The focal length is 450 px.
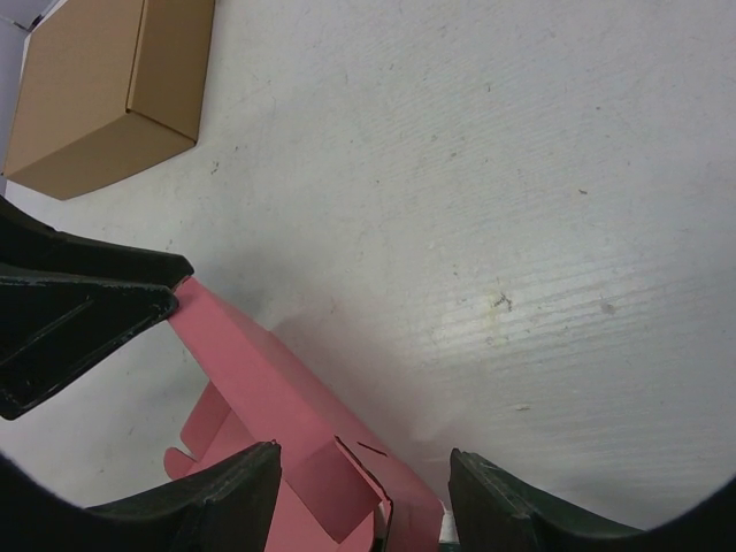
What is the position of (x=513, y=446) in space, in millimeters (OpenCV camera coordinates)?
(64, 74, 194)

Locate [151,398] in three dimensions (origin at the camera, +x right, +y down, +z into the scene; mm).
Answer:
(-167, 97, 350)

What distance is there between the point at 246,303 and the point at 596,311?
21.2cm

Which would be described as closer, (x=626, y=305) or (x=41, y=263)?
(x=626, y=305)

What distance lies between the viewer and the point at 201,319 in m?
0.209

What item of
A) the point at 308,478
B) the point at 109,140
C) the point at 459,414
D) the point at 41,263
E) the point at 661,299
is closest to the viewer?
the point at 308,478

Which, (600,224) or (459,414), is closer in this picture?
(600,224)

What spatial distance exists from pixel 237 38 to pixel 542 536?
39.5 centimetres

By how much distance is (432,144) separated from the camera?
241mm

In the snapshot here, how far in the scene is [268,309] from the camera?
0.292 meters

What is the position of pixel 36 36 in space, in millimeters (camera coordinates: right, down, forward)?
(-354, -256, 481)

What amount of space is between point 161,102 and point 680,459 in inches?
15.21

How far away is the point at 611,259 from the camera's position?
184 mm

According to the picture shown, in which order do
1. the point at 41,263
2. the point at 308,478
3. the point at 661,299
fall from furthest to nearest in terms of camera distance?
the point at 41,263 > the point at 661,299 > the point at 308,478

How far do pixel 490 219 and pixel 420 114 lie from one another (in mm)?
76

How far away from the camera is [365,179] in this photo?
264 millimetres

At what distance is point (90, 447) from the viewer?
39.0 centimetres

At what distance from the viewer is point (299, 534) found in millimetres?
236

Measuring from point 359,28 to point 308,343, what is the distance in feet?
0.659

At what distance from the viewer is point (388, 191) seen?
0.253 meters

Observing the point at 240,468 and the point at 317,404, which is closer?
the point at 240,468

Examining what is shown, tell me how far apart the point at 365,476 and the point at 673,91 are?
0.189 meters

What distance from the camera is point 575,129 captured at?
0.200m
